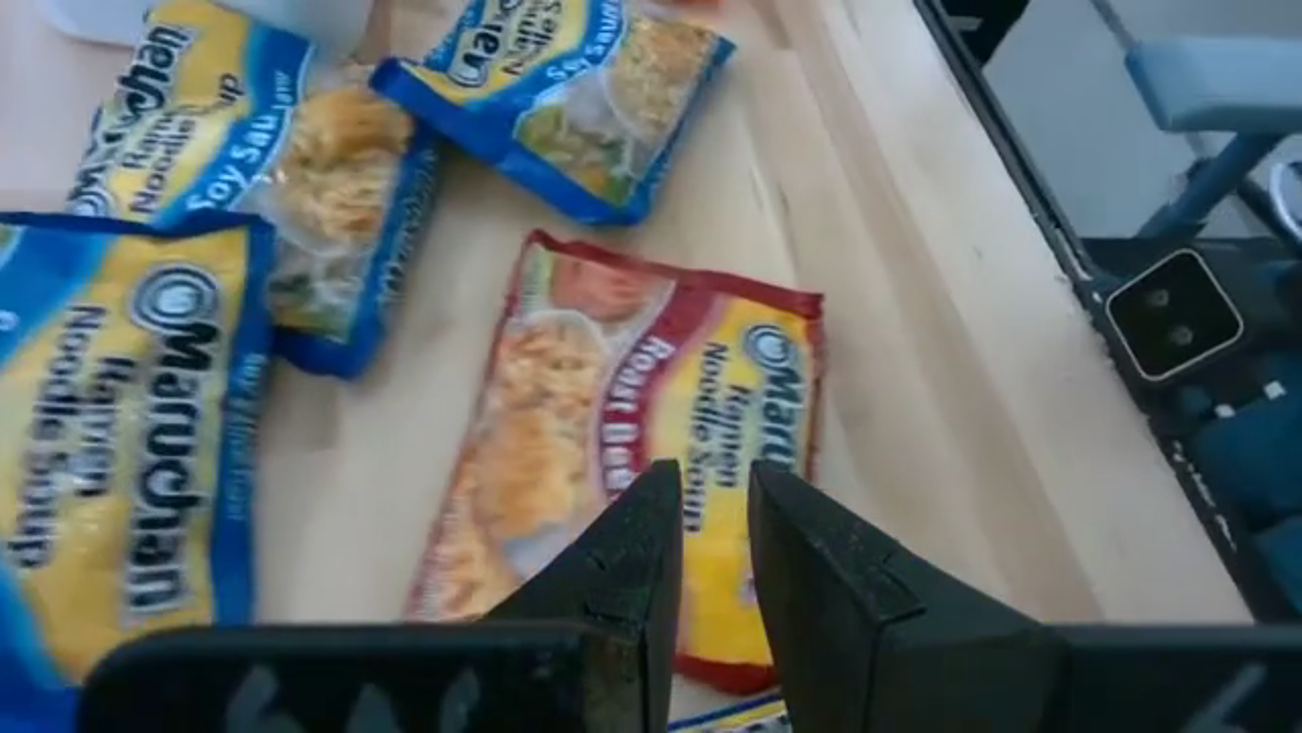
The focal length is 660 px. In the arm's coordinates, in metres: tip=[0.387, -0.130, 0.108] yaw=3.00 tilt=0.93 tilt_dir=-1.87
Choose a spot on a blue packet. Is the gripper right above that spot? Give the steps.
Blue packet: at (237, 129)
Spot straight below the gripper: (622, 623)
Offset right in the image ≈ -0.143 m
Offset up in the image ≈ 0.148 m
Image right, in the arm's axes = (cos(yaw), sin(yaw)) = (cos(3.00), sin(3.00)) = (-0.990, 0.141)
Image up, in the arm's axes = (-sin(yaw), cos(yaw)) = (-0.141, -0.990)
Move = offset right × image right + offset up × image up = -0.143 × (-0.990, 0.141) + 0.148 × (-0.141, -0.990) = (0.121, -0.167) m
New position = tip + move = (0.387, -0.130) + (0.121, -0.167) = (0.508, -0.297) m
Distance to move = √(0.121² + (-0.167)²) = 0.206 m
Lined up (within 0.02 m)? 0.206 ≥ 0.02, so no
